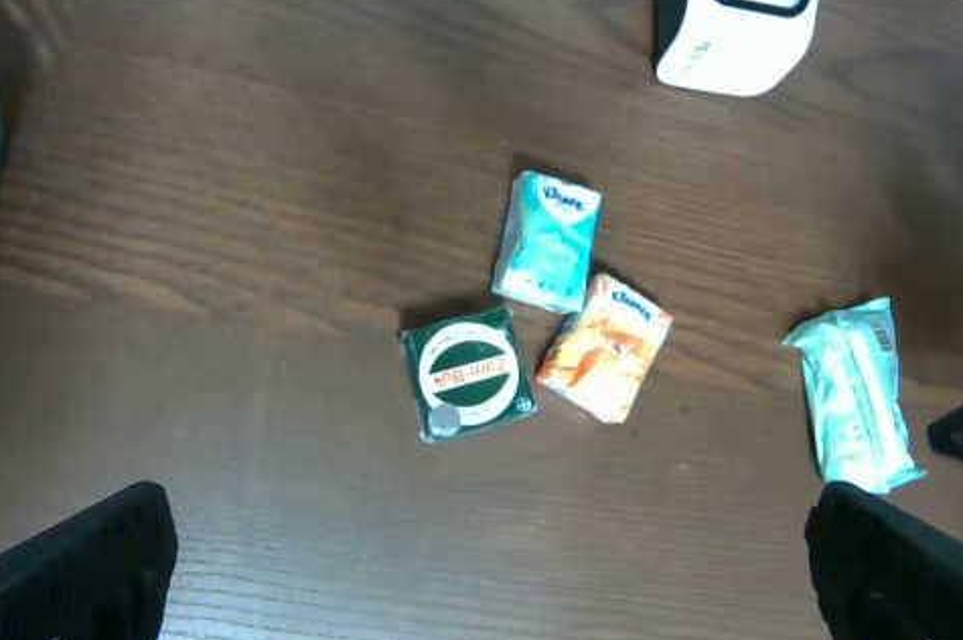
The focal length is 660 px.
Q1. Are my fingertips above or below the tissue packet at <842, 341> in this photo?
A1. below

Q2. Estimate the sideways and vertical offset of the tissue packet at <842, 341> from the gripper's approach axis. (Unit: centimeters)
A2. 22.7 cm to the right / 14.1 cm down

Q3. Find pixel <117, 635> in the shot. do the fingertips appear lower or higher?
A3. higher

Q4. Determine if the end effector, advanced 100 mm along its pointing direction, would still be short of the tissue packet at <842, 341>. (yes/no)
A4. yes

